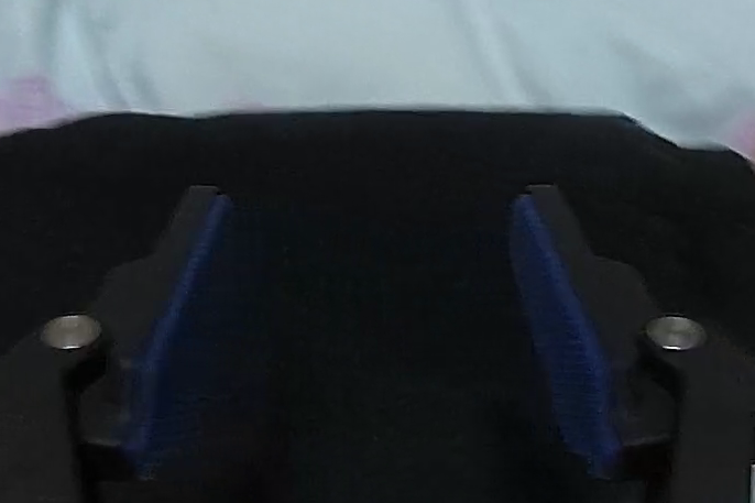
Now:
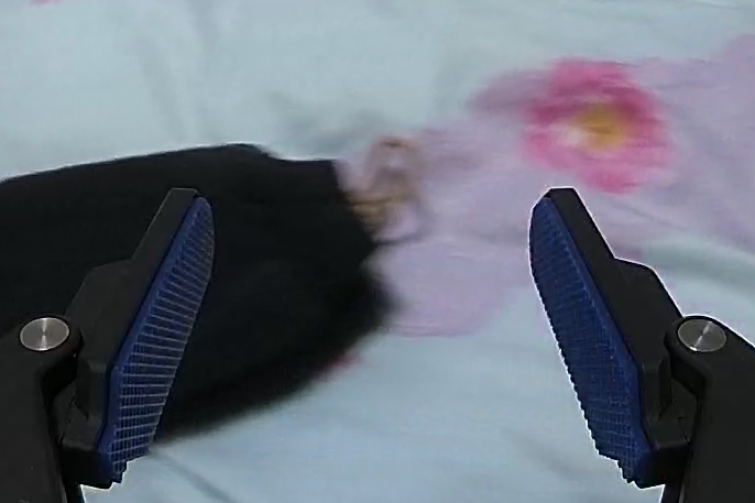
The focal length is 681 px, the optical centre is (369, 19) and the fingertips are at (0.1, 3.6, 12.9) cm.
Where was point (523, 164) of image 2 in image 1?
out of view
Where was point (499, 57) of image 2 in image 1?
out of view
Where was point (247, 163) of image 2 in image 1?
[637, 148]
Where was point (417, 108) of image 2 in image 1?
out of view
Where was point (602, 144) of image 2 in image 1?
out of view
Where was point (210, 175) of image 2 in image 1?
[600, 163]
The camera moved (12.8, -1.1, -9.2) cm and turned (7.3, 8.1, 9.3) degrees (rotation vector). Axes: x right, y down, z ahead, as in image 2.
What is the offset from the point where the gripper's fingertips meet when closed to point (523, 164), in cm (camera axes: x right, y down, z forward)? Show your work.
Same point in image 1: out of view, so can't triangulate
Estimated depth ≈ 32.8 cm
Right of the camera ≈ 7.7 cm
Down from the camera ≈ 7.2 cm
From the fingertips = (right, down, depth) - fingertips = (7.7, 7.2, 32.8) - (0.1, 3.6, 12.9) = (7.6, 3.6, 19.9) cm
Would closing now pinch that exact spot? no
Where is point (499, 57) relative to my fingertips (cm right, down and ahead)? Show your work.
Same point in image 1: out of view, so can't triangulate
Estimated depth ≈ 36.5 cm
Right of the camera = (x - centre x) * depth / focal length = (499 - 369) * 36.5 / 681 = 7.0 cm
Down from the camera = (y - centre y) * depth / focal length = (57 - 19) * 36.5 / 681 = 2.0 cm
From the fingertips = (right, down, depth) - fingertips = (7.0, 2.0, 36.5) - (0.1, 3.6, 12.9) = (6.9, -1.6, 23.6) cm
Would closing now pinch that exact spot? no
